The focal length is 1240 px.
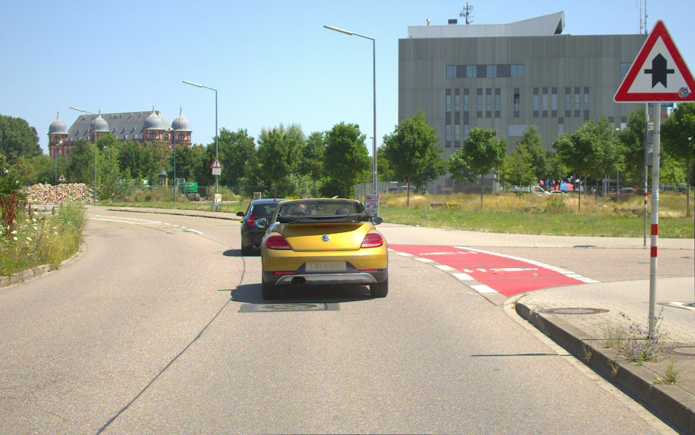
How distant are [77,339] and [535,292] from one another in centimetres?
732

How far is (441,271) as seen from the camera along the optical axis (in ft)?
74.0

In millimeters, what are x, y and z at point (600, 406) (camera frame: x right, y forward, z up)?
(1784, 8667, -1341)

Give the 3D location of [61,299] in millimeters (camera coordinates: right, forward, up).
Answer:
(-4104, 17944, -1233)

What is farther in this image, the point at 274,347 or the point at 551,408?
the point at 274,347

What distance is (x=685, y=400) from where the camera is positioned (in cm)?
816

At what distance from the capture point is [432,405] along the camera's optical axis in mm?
8660

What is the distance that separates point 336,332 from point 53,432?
5686mm

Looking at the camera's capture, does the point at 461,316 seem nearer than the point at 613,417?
No

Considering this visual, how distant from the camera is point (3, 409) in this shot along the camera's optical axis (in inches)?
336

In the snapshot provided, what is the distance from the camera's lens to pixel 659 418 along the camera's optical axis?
27.2ft

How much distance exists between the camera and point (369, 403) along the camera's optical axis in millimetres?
8867

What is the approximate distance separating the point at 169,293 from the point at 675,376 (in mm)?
10988

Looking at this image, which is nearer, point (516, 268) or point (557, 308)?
point (557, 308)

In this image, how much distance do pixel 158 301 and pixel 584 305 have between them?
6057mm

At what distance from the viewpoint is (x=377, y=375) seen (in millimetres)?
10176

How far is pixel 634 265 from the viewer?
2365 centimetres

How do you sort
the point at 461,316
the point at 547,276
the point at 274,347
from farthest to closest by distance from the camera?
the point at 547,276
the point at 461,316
the point at 274,347

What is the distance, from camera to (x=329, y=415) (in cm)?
832

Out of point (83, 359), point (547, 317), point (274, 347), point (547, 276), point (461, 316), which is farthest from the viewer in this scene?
point (547, 276)

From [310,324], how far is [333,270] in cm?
232

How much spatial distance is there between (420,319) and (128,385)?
5.37m

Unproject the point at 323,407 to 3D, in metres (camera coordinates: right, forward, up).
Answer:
(-0.15, 8.57, -1.34)
